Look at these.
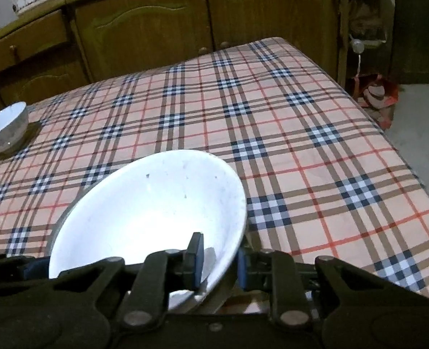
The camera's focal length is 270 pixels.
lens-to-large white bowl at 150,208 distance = 204 millimeters
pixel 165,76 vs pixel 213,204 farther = Pixel 165,76
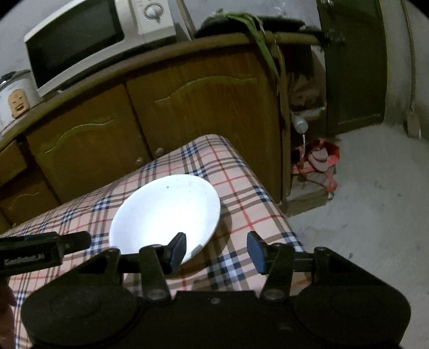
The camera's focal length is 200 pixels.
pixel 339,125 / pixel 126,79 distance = 1371 millimeters
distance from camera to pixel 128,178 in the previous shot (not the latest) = 205 millimeters
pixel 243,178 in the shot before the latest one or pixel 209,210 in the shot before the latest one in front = Pixel 209,210 in the shot before the latest one
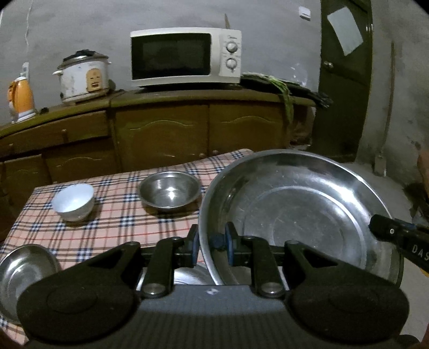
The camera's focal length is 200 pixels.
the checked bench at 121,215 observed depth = 472 millimeters
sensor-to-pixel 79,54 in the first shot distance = 663 millimeters
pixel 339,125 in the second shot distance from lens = 1186 millimeters
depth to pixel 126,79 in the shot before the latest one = 380 millimeters
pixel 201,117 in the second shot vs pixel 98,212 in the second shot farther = Pixel 201,117 in the second shot
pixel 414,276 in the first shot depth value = 170 millimeters
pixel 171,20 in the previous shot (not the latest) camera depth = 365 millimeters
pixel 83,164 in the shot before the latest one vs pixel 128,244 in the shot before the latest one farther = Pixel 83,164 in the shot before the latest one
